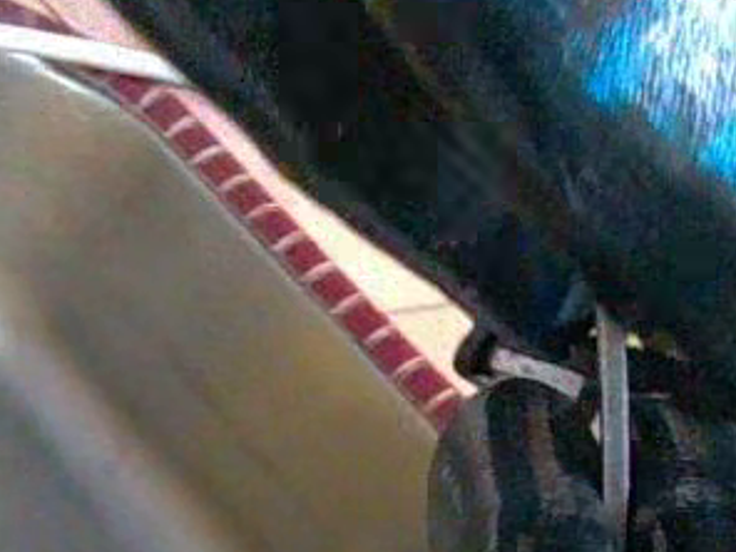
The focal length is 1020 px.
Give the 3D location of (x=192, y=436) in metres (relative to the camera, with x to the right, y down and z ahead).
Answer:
(-0.084, 0.078, 0.491)

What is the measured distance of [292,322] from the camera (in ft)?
1.51

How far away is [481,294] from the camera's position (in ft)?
0.34

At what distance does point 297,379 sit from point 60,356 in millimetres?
135

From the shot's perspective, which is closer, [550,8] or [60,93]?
[550,8]

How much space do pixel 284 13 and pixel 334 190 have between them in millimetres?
16

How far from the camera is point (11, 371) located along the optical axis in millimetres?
520

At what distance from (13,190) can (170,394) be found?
0.384 feet

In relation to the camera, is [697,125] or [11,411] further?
[11,411]

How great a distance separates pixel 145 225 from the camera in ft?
1.63

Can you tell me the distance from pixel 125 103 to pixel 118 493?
0.603 feet

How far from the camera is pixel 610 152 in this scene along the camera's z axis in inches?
2.42

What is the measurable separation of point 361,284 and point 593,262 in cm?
39.8

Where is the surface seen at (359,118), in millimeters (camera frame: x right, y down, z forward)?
(-1, -14, 93)

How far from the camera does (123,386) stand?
51.0 centimetres

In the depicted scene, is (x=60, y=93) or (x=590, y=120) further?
(x=60, y=93)

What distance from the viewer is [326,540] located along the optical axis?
45.5 centimetres

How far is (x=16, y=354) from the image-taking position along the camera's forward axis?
52.2cm

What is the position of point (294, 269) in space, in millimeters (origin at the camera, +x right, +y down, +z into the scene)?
(-32, -2, 461)

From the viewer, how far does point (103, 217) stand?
0.50 m

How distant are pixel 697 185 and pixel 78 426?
0.49m
